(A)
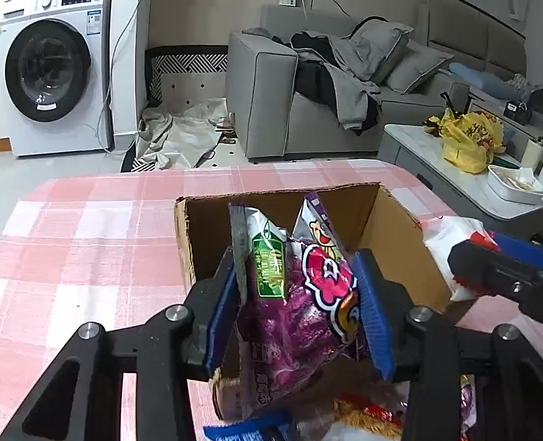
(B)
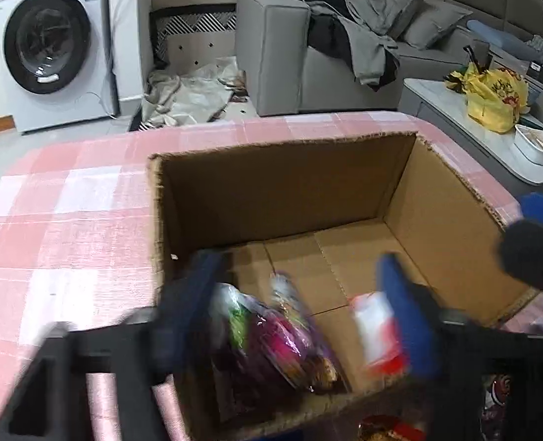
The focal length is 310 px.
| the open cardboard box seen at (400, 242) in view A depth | 354mm |
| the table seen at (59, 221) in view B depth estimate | 323mm |
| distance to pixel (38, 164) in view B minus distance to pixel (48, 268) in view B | 115mm |
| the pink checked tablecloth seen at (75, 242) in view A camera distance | 415mm |
